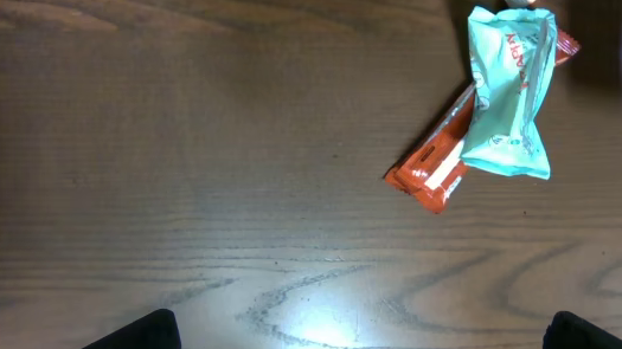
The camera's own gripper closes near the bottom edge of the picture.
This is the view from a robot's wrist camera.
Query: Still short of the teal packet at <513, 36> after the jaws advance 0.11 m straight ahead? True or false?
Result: True
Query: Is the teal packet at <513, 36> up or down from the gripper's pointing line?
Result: It's up in the gripper's frame.
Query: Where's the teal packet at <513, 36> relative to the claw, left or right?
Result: Hmm, right.
